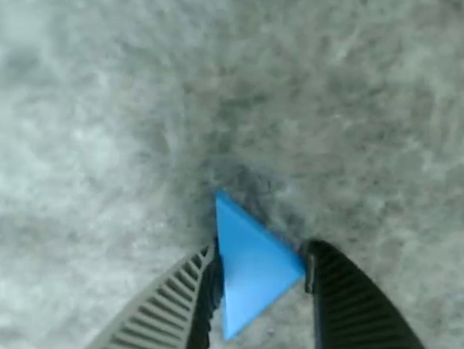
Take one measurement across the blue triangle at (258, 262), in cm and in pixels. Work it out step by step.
Physical size ≈ 2.5 cm
Edge pixels: (222, 265), (301, 260)
Size in the image = √((301 − 222)² + (265 − 260)²) = 79 px
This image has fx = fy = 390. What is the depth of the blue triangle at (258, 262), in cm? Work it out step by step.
Depth = focal length × physical size / size in the image = 390 × 2.5 / 79 = 12.3 cm
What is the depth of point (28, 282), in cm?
12.1
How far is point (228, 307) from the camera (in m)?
0.125
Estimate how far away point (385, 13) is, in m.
0.098
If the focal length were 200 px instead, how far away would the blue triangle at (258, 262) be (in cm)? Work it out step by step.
Depth = focal length × physical size / size in the image = 200 × 2.5 / 79 = 6.3 cm
